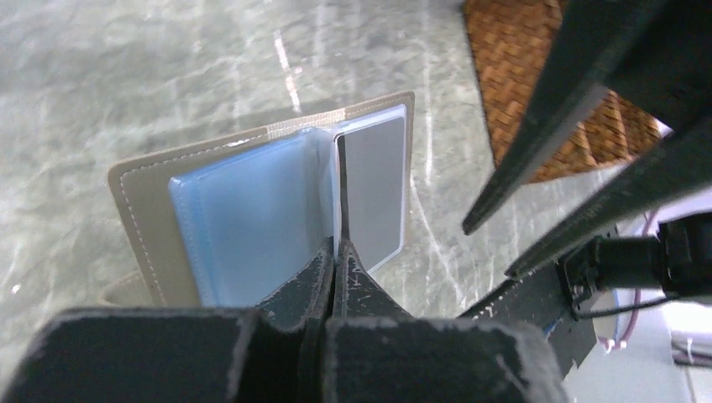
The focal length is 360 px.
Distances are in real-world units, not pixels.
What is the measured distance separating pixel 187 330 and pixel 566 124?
0.117 metres

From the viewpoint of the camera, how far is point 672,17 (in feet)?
0.331

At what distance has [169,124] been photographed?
6.59 inches

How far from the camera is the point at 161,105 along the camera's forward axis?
0.167 metres

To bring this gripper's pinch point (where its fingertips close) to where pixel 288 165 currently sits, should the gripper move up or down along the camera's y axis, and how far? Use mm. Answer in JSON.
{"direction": "up", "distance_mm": 32}

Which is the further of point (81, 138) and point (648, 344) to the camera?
point (648, 344)

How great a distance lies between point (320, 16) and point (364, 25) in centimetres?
3.9

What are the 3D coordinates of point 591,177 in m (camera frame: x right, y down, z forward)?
(0.332, -0.037, 0.505)

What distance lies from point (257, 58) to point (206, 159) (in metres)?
0.101

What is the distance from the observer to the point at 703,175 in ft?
0.282

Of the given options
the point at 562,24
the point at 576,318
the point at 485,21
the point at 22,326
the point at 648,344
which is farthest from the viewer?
the point at 648,344

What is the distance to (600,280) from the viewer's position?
42.6 centimetres

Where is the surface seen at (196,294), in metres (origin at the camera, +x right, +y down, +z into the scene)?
(-0.057, 0.032, 0.129)

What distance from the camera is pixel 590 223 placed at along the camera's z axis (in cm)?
10.5

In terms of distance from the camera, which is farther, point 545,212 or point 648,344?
point 648,344

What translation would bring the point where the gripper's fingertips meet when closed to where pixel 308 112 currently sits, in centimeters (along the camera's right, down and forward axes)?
(-2.2, -7.2, 6.8)

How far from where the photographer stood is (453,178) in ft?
0.983

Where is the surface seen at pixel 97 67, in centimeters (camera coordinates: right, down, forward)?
(-11.0, -5.8, 15.3)

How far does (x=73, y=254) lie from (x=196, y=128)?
0.243 ft

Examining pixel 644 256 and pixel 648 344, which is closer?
pixel 644 256

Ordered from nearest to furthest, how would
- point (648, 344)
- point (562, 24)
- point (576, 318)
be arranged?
point (562, 24)
point (576, 318)
point (648, 344)

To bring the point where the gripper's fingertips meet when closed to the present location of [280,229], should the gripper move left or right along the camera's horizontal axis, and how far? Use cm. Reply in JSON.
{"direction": "left", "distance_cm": 2.3}

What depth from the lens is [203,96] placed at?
0.180 m

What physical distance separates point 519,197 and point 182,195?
1.095 feet

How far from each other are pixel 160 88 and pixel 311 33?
0.340ft

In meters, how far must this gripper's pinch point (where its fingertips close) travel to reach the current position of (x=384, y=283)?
0.095

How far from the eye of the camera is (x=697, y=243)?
1.139ft
